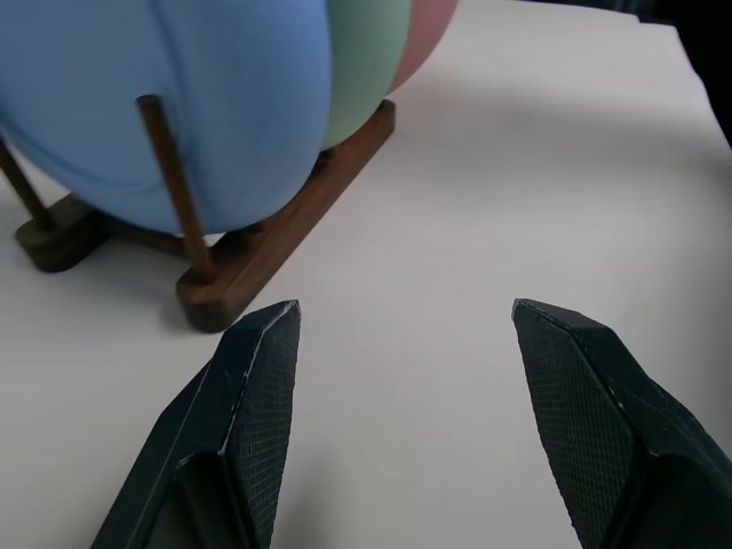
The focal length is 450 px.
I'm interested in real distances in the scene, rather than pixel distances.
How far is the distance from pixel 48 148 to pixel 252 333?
171 mm

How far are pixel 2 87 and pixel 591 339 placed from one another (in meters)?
0.22

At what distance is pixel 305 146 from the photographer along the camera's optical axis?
164 millimetres

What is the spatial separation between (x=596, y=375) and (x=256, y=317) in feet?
0.19

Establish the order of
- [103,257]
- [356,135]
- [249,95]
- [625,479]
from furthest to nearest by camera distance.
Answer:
[356,135] > [103,257] > [249,95] > [625,479]

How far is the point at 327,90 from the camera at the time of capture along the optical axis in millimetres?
159

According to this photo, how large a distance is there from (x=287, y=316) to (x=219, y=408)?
0.104 ft

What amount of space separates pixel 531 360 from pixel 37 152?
0.21m

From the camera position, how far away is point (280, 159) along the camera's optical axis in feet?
0.53

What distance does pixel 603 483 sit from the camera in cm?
6.7

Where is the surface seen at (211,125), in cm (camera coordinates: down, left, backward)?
(-4.9, 5.0, -14.3)

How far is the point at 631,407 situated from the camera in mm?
62

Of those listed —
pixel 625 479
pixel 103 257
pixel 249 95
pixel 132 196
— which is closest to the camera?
pixel 625 479

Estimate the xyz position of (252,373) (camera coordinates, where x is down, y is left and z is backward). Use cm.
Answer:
(1.5, 1.8, -6.9)

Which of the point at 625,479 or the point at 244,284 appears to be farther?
the point at 244,284

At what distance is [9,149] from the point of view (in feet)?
0.66

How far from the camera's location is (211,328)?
0.20 metres

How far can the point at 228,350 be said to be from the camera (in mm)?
73

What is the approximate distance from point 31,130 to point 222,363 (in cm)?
17.6

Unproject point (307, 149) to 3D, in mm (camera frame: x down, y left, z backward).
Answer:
(-47, 22, -166)

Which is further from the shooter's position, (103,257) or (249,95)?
(103,257)

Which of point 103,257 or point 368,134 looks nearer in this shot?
point 103,257

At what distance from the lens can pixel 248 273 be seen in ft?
0.68
